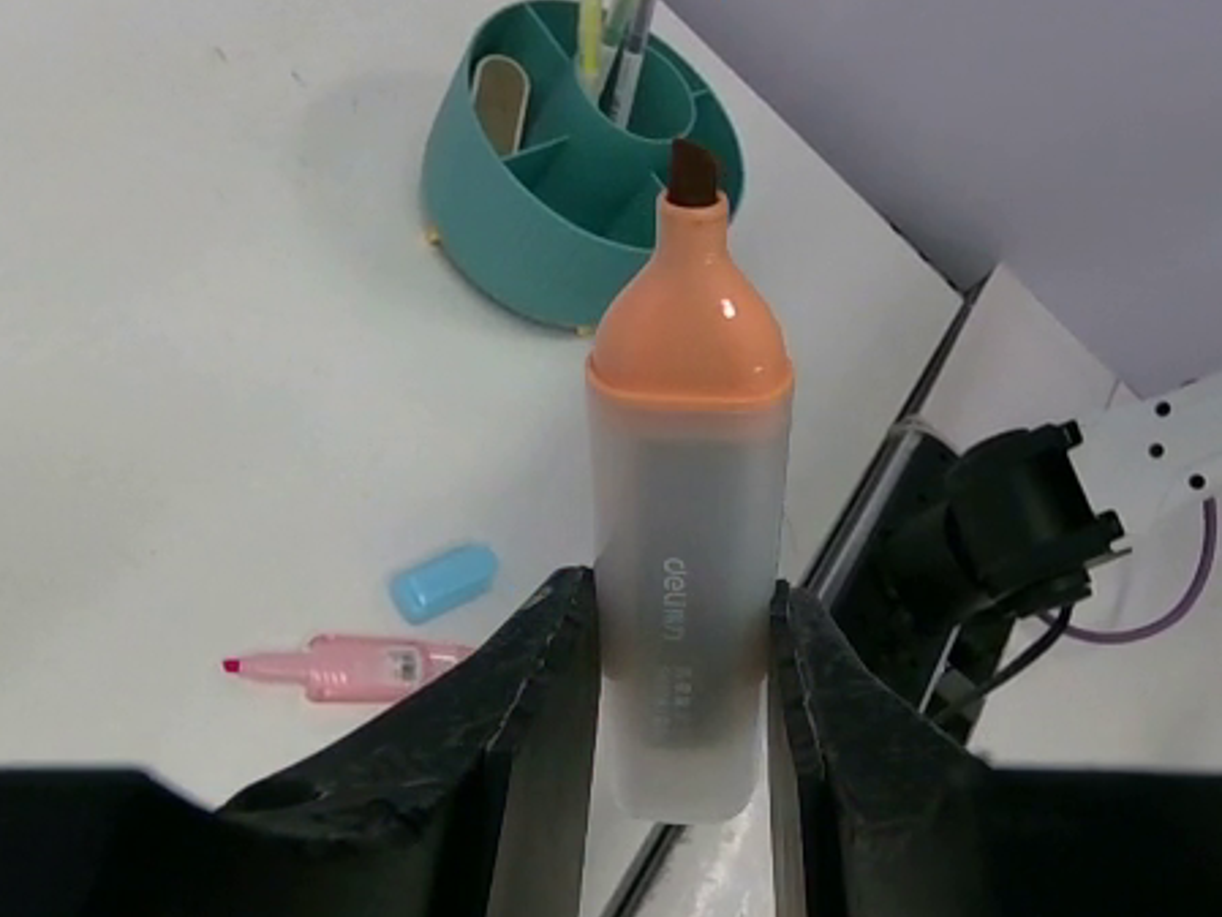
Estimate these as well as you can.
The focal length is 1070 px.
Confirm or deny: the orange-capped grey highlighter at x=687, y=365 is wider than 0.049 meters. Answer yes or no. no
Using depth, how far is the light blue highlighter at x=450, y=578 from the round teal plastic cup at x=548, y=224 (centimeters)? 16.1 centimeters
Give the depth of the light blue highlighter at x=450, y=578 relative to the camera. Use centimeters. 46.6 centimeters
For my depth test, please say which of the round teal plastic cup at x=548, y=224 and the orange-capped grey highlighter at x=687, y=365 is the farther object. the round teal plastic cup
